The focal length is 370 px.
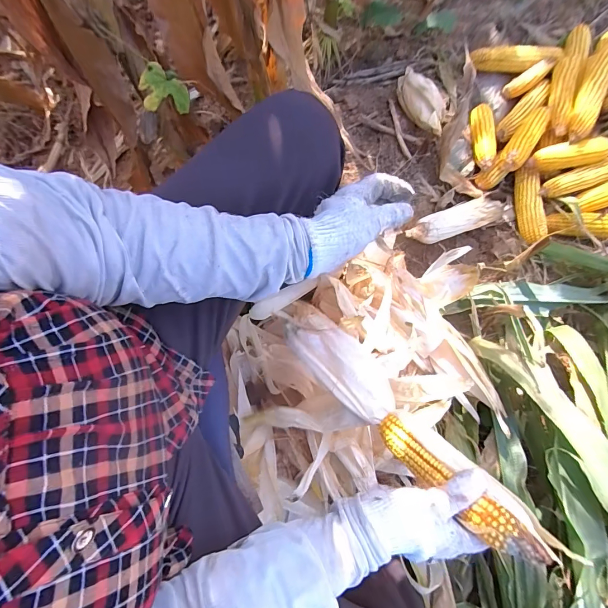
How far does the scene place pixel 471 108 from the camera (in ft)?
2.994

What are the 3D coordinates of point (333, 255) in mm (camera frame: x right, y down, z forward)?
(31, -51, 385)

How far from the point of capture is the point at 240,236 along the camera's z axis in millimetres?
363

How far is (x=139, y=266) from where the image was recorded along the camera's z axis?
342 millimetres

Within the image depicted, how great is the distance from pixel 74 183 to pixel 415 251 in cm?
72.7

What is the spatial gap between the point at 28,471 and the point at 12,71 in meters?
1.341

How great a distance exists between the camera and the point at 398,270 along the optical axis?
2.425 feet

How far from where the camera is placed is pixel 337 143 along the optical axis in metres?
0.417

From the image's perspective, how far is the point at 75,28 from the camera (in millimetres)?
410

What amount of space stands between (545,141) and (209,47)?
769 mm

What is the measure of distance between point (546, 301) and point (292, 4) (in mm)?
712

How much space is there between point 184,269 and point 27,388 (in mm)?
172

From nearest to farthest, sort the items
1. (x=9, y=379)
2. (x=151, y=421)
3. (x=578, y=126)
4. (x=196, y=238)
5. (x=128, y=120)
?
(x=9, y=379) < (x=151, y=421) < (x=196, y=238) < (x=128, y=120) < (x=578, y=126)

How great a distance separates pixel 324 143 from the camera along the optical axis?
406mm

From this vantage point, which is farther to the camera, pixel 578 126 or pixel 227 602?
pixel 578 126

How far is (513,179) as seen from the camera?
2.898 feet

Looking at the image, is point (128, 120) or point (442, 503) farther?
point (128, 120)

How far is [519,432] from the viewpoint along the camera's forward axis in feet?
2.159

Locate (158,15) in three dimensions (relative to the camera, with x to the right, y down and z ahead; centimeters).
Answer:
(-18.9, -37.5, 47.8)

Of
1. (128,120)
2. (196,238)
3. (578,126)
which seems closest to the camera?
(196,238)

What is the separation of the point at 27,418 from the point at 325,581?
0.908ft

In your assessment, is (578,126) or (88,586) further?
(578,126)

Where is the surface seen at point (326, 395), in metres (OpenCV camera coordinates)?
(0.036, 0.149, 0.594)
